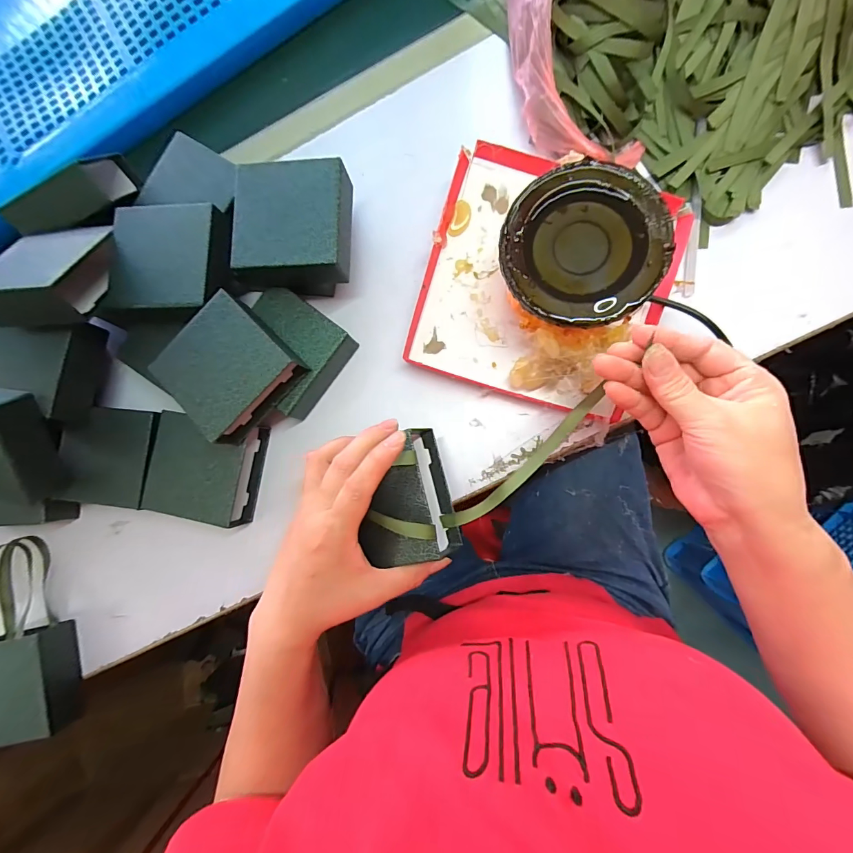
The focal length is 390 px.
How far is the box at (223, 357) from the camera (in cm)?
33.2
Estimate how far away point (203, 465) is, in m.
0.34
